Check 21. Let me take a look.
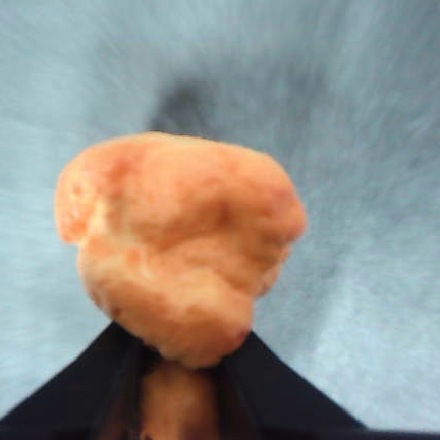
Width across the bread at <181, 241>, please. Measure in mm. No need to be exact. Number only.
51
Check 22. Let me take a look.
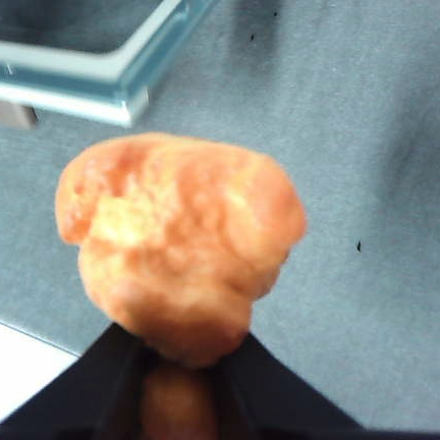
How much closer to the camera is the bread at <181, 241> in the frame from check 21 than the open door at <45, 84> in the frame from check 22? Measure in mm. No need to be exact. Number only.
131
